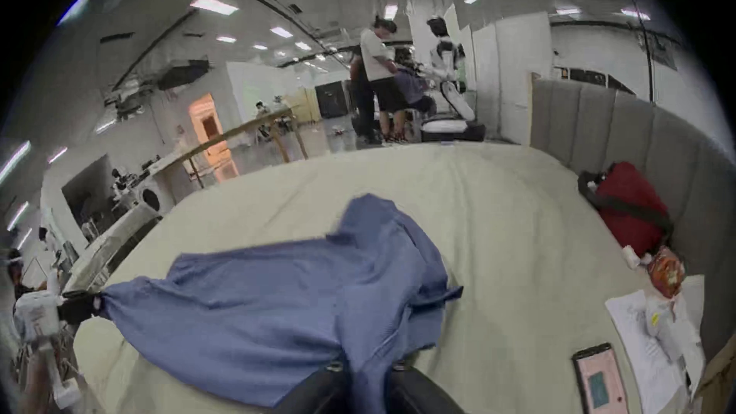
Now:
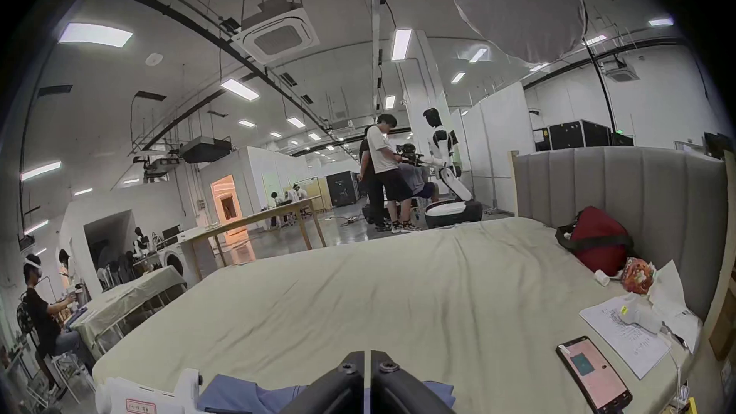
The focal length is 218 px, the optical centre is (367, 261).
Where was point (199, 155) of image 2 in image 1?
[173, 80]
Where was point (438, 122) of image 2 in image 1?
[444, 32]
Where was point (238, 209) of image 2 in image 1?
[219, 128]
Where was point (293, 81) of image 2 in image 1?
out of view
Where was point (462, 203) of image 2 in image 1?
[463, 122]
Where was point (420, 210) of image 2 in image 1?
[415, 124]
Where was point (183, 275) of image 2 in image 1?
[158, 206]
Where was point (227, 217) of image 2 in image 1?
[208, 137]
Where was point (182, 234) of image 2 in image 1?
[154, 165]
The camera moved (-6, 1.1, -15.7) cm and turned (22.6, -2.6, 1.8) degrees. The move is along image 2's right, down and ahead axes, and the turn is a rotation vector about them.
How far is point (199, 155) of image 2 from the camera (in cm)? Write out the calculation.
In image 1: (173, 80)
Lens distortion: too large to triangulate
Depth ≈ 502.4 cm
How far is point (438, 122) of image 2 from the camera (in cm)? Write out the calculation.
In image 1: (444, 32)
Lens distortion: too large to triangulate
Depth ≈ 217.7 cm
